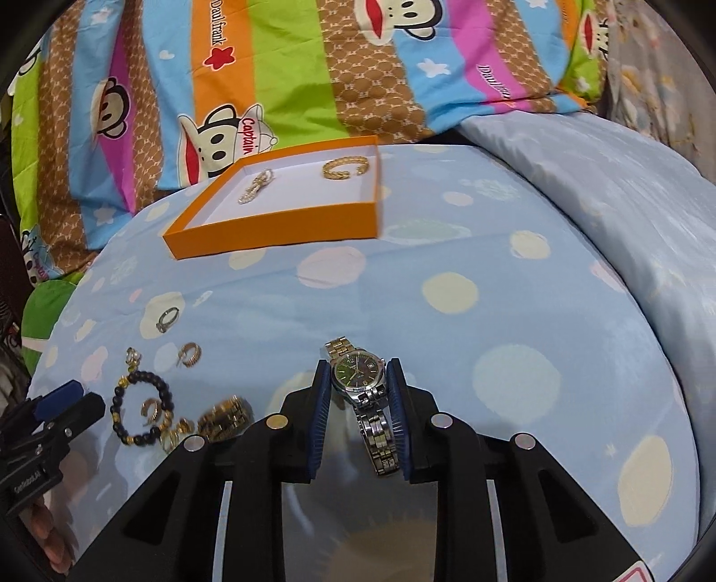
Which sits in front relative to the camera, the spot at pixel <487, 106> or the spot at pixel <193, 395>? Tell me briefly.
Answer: That would be the spot at pixel <193, 395>.
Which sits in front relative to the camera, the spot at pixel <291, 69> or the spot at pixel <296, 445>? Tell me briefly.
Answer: That would be the spot at pixel <296, 445>.
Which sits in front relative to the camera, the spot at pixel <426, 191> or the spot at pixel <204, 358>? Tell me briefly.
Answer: That would be the spot at pixel <204, 358>.
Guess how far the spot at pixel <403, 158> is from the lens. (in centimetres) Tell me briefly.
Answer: The camera is 33.5 cm from the spot at pixel <403, 158>.
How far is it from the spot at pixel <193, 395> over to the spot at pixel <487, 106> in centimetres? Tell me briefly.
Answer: It comes to 57.6 cm.
